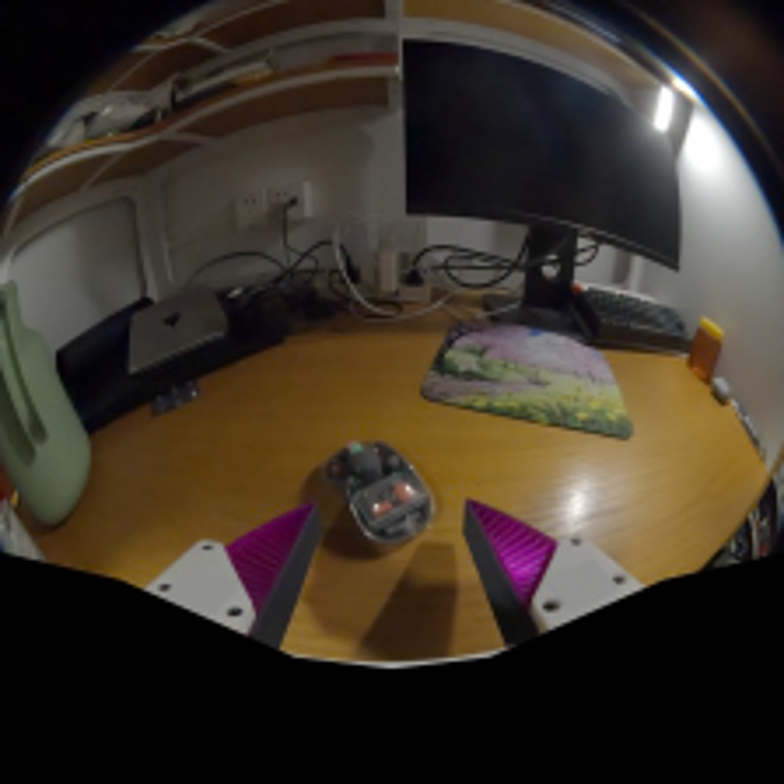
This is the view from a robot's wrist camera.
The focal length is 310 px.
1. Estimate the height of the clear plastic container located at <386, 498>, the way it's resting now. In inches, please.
1.2
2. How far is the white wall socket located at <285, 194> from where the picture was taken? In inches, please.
20.7
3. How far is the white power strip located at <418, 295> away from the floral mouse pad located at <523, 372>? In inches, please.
11.2
